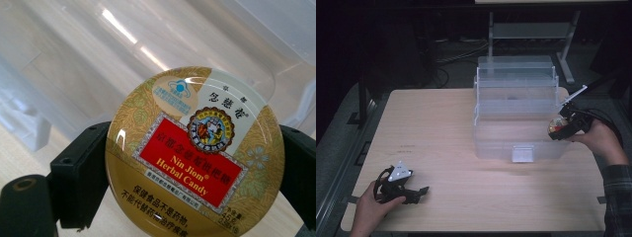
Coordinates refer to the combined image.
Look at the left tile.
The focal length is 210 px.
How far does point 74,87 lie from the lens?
8.97 inches

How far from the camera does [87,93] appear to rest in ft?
0.745

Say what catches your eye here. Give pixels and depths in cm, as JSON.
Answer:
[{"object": "round candy tin", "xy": [194, 150], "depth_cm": 7.8}]

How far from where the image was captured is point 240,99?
78 mm

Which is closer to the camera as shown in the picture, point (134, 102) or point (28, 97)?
point (134, 102)

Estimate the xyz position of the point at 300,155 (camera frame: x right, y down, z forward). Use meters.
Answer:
(0.051, 0.013, 0.074)

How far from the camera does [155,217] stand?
79 mm

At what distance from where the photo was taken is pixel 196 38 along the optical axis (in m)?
0.242

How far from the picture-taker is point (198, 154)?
78 millimetres

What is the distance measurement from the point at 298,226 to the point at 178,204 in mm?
208

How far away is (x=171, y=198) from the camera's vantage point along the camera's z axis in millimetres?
78

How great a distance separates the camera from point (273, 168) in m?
0.076

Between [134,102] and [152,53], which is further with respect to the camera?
[152,53]

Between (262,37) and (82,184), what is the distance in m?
0.256

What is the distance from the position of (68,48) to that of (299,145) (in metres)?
0.233

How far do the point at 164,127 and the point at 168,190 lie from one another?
0.076 feet

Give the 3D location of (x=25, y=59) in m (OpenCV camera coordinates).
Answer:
(-0.140, -0.062, 0.231)
